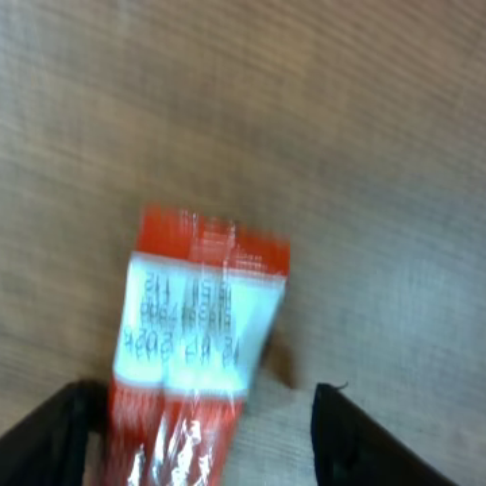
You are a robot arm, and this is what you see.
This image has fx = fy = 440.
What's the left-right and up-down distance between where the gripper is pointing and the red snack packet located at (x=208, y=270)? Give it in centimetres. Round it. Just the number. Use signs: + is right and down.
[+0, -3]
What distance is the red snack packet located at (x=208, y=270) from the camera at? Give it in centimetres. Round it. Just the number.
8
